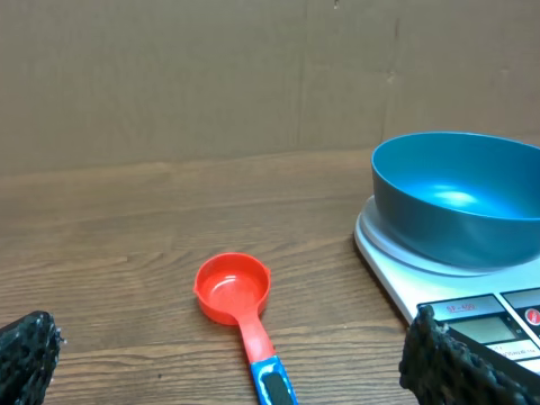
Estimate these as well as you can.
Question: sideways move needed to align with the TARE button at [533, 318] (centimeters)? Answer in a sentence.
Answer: It comes to 22.6 cm right.

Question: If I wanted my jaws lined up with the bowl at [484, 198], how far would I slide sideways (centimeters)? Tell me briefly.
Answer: Something like 25.2 cm right.

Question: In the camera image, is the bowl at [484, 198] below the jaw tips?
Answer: No.

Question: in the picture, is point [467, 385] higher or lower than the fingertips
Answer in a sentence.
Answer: Point [467, 385] is lower in the picture.

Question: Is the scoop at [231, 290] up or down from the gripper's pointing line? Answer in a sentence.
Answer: Go down.

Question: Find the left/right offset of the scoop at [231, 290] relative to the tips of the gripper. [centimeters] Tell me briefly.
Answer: Something like 0.5 cm left.

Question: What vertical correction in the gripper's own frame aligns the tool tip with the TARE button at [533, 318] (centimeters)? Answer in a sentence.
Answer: Go 12.8 cm down.

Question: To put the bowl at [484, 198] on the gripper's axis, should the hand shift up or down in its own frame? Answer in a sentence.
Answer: You'd move down.

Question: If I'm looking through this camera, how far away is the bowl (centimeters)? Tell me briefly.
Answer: Maybe 37.0 cm.

